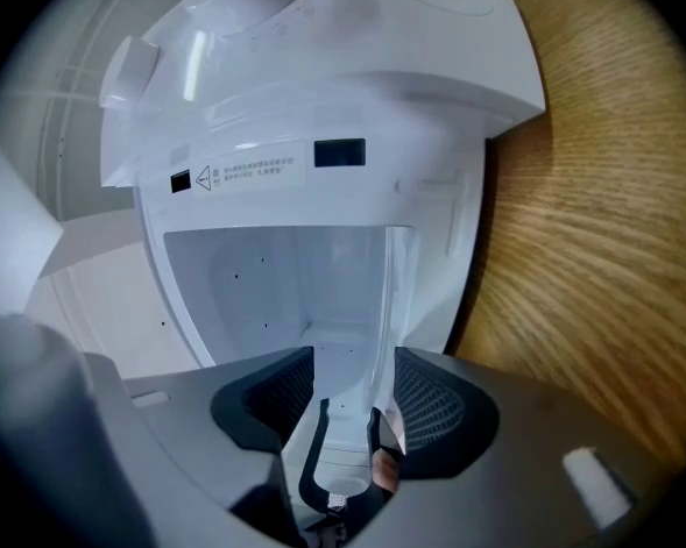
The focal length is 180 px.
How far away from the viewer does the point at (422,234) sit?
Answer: It's roughly 8 centimetres from the lens.
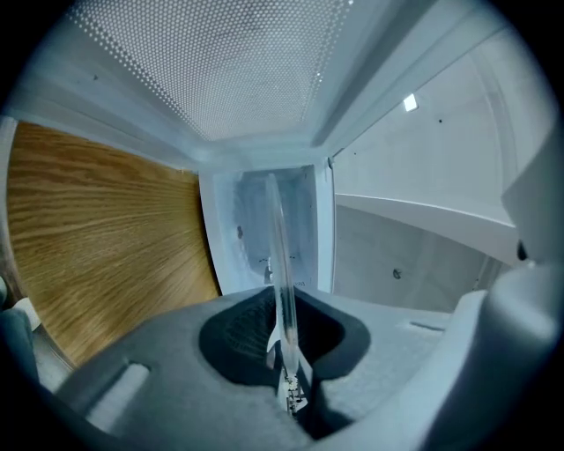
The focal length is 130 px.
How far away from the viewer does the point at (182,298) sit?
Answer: It's roughly 16 centimetres from the lens.
